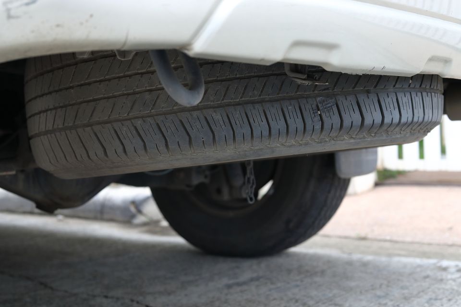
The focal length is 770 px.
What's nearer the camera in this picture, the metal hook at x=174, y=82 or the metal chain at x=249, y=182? metal hook
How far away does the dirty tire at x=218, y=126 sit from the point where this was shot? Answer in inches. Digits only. 56.1
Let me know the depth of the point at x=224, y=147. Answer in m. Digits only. 1.437
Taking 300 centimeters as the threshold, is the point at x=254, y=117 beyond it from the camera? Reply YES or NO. NO
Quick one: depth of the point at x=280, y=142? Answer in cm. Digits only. 143.7
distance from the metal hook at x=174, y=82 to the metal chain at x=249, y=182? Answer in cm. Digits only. 82.6
